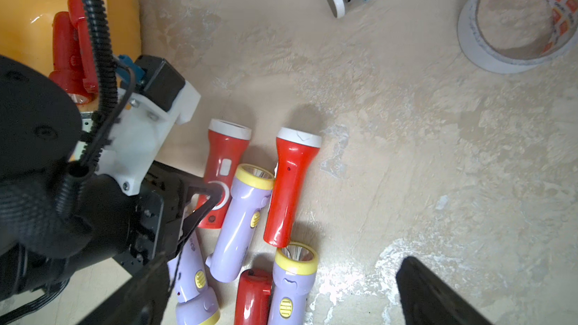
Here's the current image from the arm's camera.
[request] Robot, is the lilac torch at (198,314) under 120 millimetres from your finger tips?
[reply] No
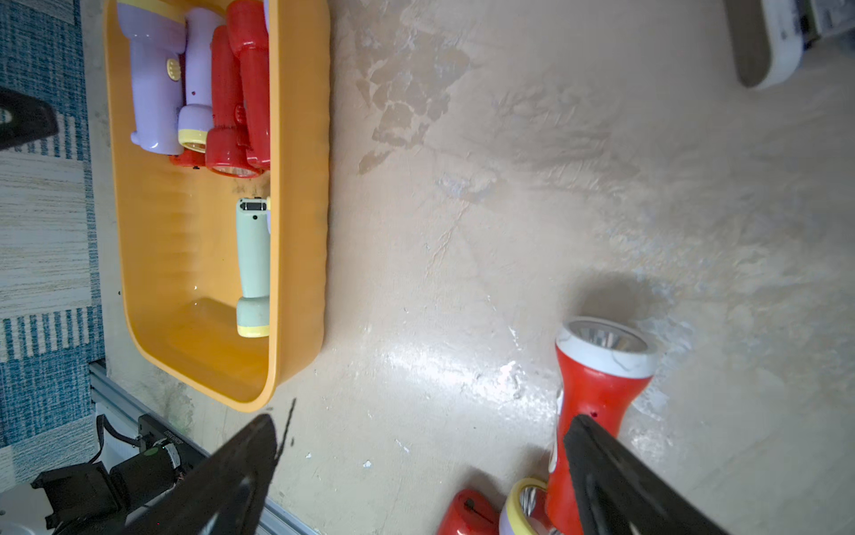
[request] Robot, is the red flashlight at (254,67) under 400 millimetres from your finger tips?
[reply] Yes
